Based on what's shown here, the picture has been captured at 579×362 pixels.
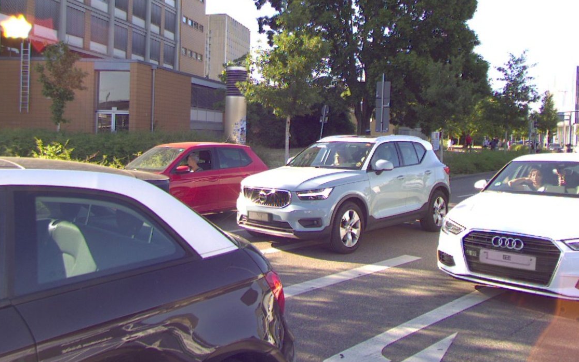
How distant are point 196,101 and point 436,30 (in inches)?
655

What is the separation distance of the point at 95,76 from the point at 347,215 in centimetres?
2327

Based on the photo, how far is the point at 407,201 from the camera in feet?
28.0

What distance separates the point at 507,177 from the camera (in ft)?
21.5

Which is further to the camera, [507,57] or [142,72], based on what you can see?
[507,57]

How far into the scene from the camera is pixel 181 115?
3117 centimetres

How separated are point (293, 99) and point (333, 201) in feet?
31.4

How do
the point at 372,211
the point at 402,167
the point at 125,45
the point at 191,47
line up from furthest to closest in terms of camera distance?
the point at 191,47 > the point at 125,45 > the point at 402,167 > the point at 372,211

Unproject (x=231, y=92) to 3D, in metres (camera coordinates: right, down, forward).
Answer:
(-2.54, -3.72, 22.14)

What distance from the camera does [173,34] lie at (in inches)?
2224

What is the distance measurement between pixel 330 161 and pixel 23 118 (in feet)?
81.5

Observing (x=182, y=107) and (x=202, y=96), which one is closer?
(x=182, y=107)

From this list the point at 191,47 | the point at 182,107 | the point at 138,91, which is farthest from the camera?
the point at 191,47

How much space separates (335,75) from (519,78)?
37.0ft

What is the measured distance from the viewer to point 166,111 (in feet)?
96.5

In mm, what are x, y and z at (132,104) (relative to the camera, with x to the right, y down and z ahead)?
(-8292, -3894, 26344)

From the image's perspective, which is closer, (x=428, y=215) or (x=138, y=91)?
(x=428, y=215)

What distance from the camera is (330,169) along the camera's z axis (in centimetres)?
749

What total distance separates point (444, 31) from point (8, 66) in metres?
26.9

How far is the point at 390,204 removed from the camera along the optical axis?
8.14 m

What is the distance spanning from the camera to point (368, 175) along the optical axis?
7639 millimetres

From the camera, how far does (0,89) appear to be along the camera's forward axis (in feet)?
89.2

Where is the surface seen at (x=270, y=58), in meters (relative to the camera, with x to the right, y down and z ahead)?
(-0.58, -3.57, 15.40)
